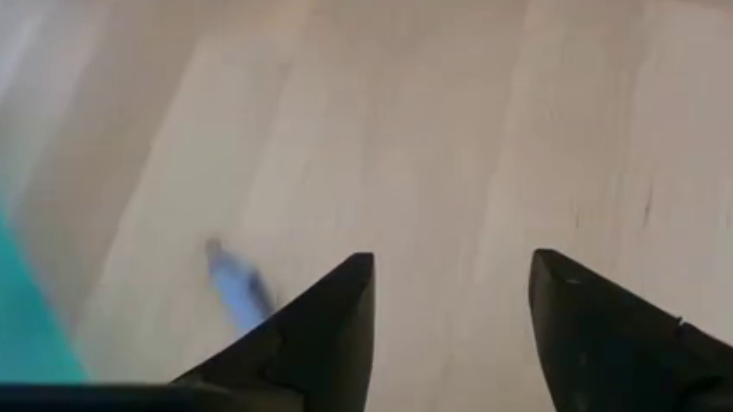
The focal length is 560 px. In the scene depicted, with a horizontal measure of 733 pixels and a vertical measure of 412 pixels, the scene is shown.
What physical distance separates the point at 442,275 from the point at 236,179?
9.0 cm

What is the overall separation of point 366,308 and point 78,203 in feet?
0.589

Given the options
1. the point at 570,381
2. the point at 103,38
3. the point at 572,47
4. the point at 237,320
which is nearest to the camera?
the point at 570,381

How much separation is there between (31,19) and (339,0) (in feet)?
0.485

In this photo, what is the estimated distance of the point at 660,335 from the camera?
0.070 metres

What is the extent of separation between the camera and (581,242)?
200mm

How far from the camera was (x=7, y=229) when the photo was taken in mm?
231

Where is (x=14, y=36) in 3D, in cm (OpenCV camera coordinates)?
(-16.5, -8.0, 26.4)

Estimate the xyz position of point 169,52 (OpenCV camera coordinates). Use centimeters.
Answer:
(-8.8, -6.9, 25.0)

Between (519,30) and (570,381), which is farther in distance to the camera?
(519,30)

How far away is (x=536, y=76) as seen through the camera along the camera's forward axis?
0.223 metres

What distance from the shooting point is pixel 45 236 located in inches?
8.97

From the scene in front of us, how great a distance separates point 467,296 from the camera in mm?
199

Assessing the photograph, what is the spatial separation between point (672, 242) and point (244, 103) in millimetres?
176

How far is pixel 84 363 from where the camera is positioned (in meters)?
0.209

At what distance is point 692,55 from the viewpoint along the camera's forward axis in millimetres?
217

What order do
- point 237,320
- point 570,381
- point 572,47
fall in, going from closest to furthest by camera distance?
point 570,381 → point 237,320 → point 572,47

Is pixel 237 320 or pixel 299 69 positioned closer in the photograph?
pixel 237 320

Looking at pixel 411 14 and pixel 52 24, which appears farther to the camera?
pixel 52 24

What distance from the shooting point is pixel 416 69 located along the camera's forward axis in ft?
0.759

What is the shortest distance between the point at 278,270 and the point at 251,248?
0.048ft

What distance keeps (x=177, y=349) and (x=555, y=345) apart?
0.505ft

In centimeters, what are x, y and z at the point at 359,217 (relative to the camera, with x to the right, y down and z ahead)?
(-0.2, 0.4, 21.4)
